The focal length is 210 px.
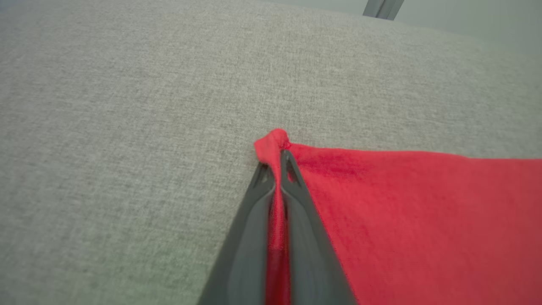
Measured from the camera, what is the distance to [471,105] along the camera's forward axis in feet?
0.435

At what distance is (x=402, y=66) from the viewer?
150 millimetres

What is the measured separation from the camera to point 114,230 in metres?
0.079

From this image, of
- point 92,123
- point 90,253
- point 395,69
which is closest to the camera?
point 90,253

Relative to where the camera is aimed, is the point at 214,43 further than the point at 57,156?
Yes

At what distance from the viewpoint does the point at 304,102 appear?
12.2cm

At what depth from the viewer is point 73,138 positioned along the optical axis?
0.099 metres

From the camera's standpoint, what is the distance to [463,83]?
14.6cm

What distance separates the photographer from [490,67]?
0.164 metres

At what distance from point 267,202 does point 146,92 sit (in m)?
0.099

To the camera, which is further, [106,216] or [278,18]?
[278,18]

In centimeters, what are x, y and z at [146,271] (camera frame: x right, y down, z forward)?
(-4.7, 4.7, 7.3)

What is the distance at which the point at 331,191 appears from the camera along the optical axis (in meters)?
0.089

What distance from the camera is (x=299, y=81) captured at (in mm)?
131

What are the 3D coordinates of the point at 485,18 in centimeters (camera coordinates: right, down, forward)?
(47.3, -27.9, 42.7)

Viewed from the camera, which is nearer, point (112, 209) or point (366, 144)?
point (112, 209)

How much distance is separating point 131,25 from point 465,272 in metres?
0.250

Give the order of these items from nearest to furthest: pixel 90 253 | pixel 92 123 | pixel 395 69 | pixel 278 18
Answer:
1. pixel 90 253
2. pixel 92 123
3. pixel 395 69
4. pixel 278 18

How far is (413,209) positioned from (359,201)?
0.024 metres

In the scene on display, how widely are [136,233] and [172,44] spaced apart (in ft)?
0.417

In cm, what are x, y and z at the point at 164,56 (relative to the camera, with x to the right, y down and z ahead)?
(-7.3, -5.9, 13.7)

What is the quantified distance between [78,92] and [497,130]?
0.255 metres

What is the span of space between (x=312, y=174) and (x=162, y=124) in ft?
0.264
